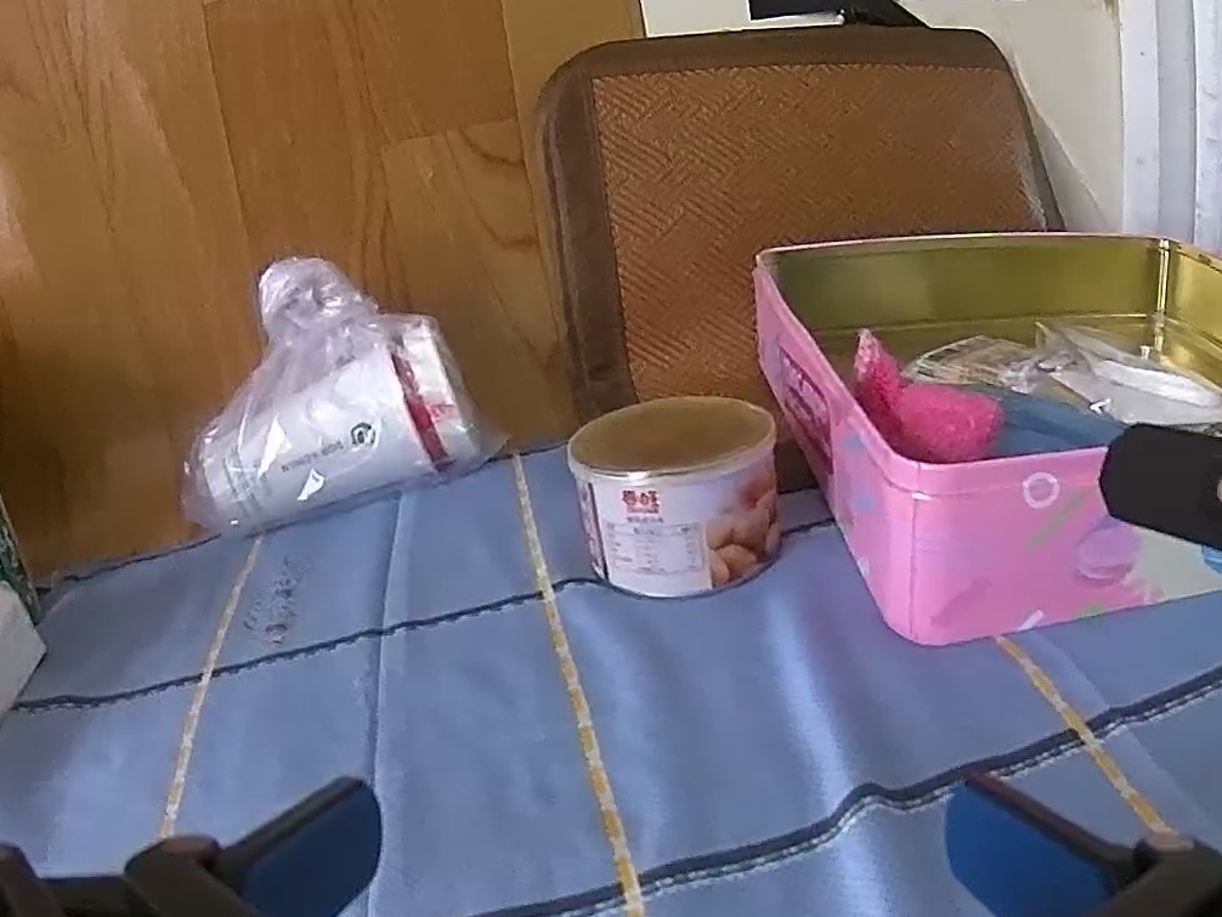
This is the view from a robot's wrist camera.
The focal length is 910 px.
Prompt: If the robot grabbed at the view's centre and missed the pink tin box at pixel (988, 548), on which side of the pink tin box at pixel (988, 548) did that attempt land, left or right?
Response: Left

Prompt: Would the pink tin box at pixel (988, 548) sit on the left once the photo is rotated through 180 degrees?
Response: Yes

